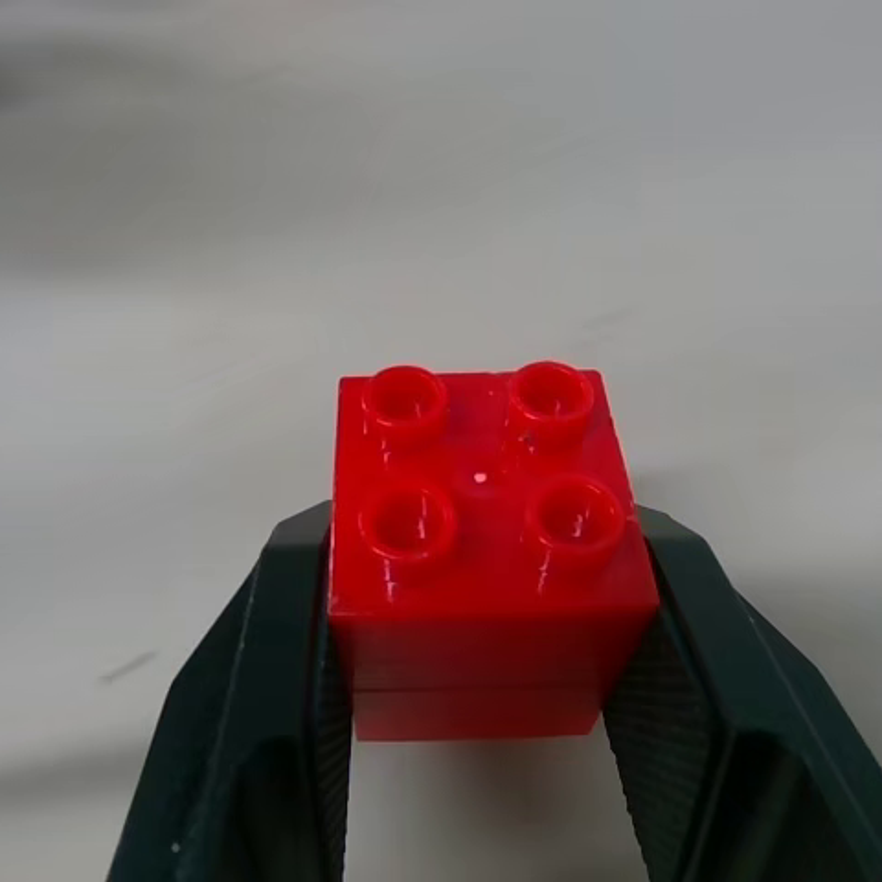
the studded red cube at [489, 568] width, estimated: 3.0 centimetres
